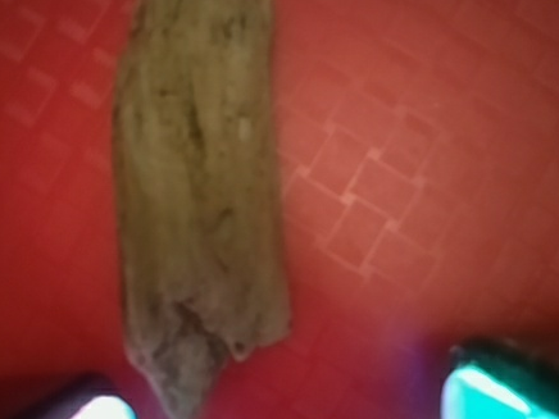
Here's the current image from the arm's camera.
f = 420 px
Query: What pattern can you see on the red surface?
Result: A woven, basket-like pattern
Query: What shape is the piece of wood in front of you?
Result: It is a long, roughly rectangular strip with a jagged end that narrows to a point.
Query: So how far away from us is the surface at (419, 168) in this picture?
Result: ~0.068 metres
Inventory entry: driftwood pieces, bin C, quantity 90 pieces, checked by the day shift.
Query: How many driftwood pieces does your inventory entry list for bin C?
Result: The entry lists 90 pieces.
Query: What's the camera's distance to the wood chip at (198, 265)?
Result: ~0.055 metres
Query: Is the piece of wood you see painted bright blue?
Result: No, the wood is a dull brown, not bright blue.
